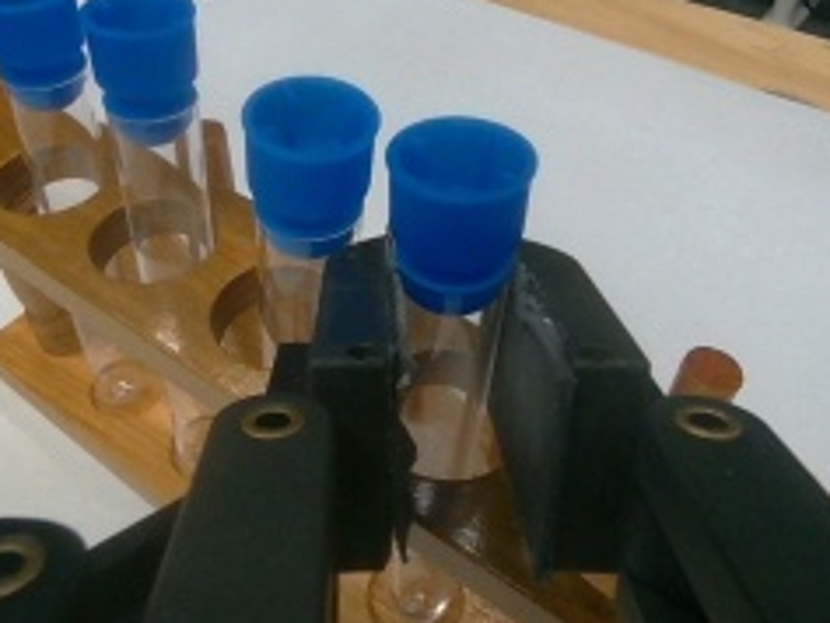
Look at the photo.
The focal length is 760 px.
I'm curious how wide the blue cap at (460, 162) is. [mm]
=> ~12 millimetres
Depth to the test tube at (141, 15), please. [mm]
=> ~111 millimetres
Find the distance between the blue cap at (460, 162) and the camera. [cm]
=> ~7.4 centimetres
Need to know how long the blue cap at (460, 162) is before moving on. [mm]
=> ~19 millimetres
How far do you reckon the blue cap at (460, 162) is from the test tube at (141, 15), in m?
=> ~0.062 metres
